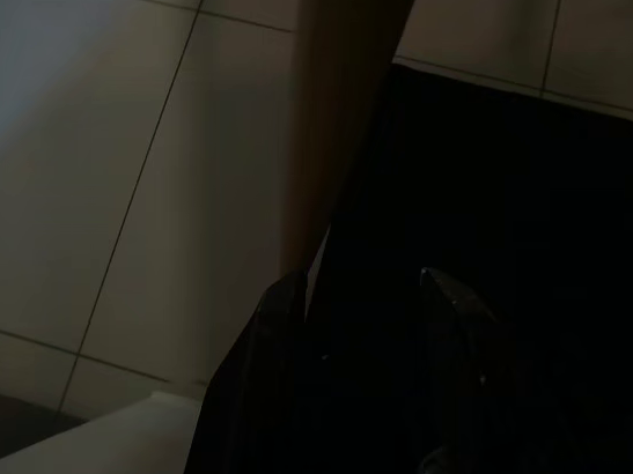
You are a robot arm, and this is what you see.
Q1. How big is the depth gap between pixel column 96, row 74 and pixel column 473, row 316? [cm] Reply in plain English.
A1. The depth of pixel column 96, row 74 minus the depth of pixel column 473, row 316 comes out to 74.5 cm.

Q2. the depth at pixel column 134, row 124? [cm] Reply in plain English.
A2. Relative to the camera, pixel column 134, row 124 sits at a depth of 80.4 cm.

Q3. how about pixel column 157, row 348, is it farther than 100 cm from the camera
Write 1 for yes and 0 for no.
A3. 0

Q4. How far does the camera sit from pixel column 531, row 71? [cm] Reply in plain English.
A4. Measured from the camera, pixel column 531, row 71 is 77.4 cm away.

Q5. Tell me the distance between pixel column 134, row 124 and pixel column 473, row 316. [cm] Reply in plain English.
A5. The actual distance between pixel column 134, row 124 and pixel column 473, row 316 is close to 82.0 cm.

